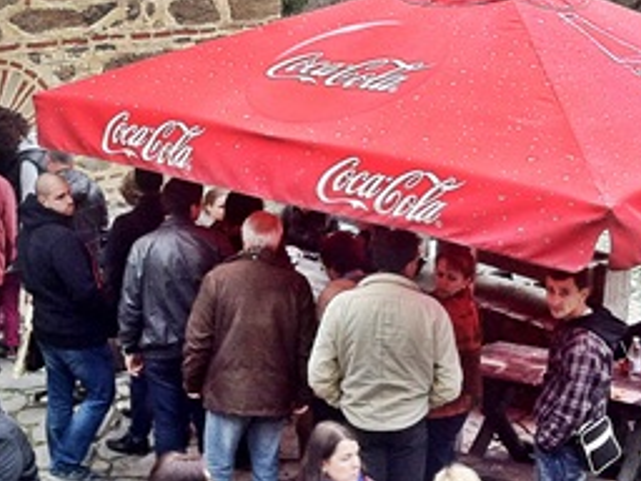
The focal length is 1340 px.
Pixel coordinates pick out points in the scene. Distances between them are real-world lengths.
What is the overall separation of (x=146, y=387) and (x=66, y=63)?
340 cm

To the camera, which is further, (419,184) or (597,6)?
(597,6)

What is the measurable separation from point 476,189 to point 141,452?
3.26 m

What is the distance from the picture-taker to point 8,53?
9.65 metres

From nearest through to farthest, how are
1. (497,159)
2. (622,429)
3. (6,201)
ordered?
1. (497,159)
2. (622,429)
3. (6,201)

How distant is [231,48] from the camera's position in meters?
7.28

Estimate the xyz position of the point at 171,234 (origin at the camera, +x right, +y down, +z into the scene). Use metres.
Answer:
(-0.76, -0.03, 6.83)

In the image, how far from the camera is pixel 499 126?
5.76 m

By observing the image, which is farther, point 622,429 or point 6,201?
point 6,201

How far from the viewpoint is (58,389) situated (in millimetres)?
7391

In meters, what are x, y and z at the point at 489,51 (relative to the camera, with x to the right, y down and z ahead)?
(0.78, -0.88, 6.26)

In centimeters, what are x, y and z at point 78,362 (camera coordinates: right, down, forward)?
(-133, 67, 729)

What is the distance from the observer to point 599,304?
715cm

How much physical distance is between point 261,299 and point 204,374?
50cm

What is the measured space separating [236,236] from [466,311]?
1.67 metres

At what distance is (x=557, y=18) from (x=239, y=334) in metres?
2.17

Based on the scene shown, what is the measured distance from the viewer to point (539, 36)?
6.30m

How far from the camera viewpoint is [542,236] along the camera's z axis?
5205 mm

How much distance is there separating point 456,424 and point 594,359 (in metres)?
0.93

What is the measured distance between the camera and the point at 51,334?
7.25 meters

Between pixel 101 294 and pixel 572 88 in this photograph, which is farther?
pixel 101 294

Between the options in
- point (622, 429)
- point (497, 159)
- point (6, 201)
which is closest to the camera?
point (497, 159)

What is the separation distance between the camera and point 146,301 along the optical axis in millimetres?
6802
